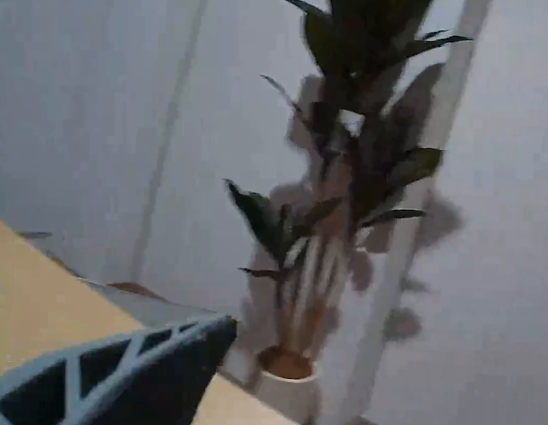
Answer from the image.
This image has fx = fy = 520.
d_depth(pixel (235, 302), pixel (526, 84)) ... 0.71 m
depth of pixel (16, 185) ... 2.44 m
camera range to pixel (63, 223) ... 2.63 m
